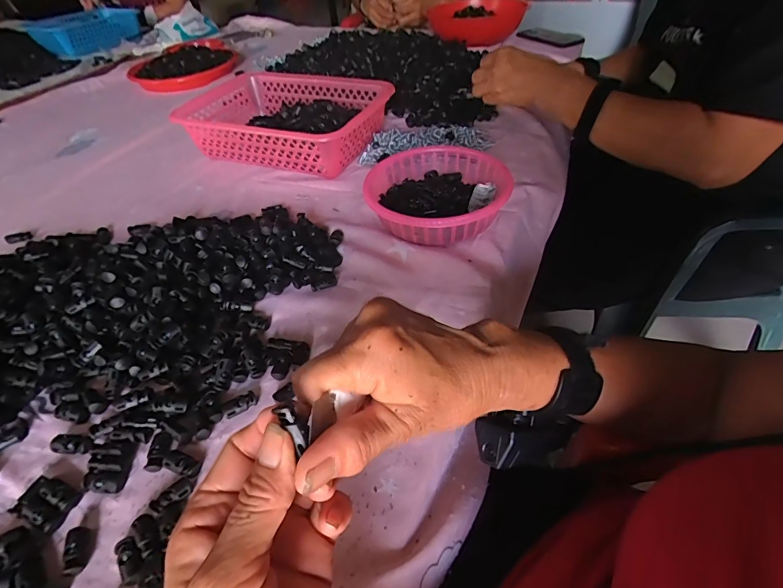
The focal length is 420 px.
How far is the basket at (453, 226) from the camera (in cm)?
51.3
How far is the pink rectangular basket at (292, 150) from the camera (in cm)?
68.1
